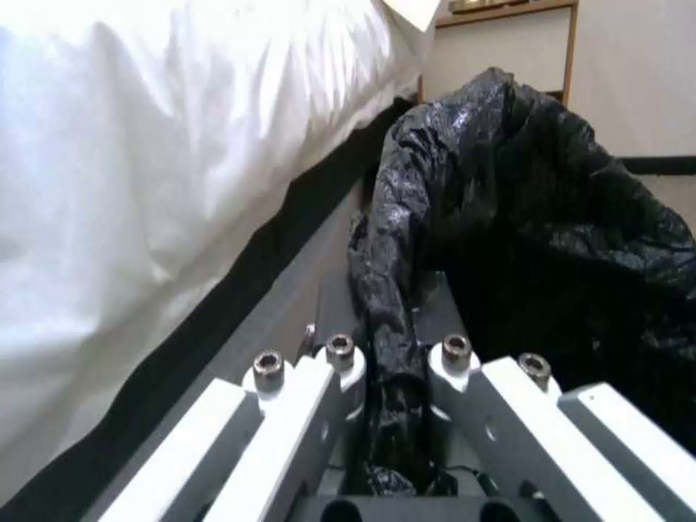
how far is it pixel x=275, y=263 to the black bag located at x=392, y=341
I'd say 47.2 centimeters.
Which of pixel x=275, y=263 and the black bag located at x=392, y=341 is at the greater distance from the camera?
Farther: pixel x=275, y=263
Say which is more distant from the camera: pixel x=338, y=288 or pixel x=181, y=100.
Pixel x=181, y=100, it's more distant.
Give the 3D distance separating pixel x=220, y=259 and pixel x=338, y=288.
That's roughly 29.0 centimeters.
